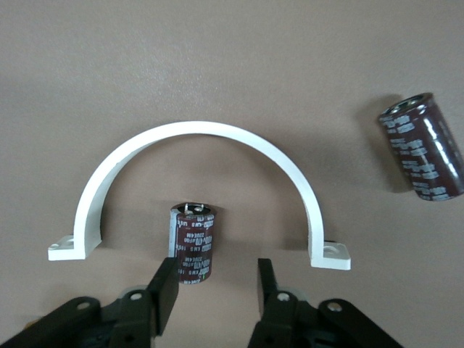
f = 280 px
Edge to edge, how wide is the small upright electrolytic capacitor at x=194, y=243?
1.1 in.
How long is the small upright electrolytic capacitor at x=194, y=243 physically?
2.0 in.
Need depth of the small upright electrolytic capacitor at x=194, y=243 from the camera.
6.9 in.
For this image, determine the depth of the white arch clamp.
6.5 in.
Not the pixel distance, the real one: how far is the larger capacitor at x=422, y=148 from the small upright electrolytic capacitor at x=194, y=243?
5.8 in.
